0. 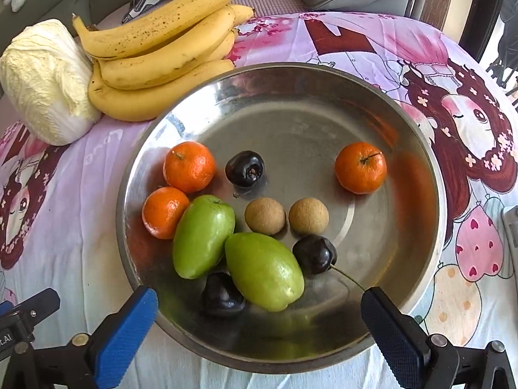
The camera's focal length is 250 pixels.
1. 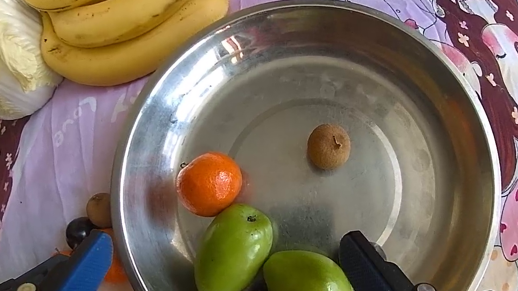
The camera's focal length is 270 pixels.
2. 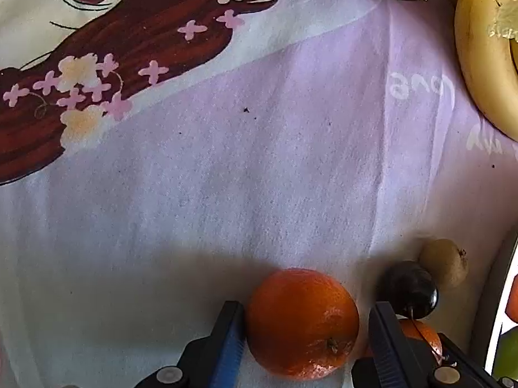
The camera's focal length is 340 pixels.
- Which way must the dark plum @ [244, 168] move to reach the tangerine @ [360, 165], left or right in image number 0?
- right
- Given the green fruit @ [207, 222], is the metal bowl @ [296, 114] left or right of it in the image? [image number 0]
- right
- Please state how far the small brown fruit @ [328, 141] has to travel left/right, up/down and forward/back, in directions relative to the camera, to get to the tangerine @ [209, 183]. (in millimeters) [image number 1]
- left by 64 millimetres, then down by 22 millimetres, then forward by 2 millimetres
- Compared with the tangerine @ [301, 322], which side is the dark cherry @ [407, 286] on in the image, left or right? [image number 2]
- right
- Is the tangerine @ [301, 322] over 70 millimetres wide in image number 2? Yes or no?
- no
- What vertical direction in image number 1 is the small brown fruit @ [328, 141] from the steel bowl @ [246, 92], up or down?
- down
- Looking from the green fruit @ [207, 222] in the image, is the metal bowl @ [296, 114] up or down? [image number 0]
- up
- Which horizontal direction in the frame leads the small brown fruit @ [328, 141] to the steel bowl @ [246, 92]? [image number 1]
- left
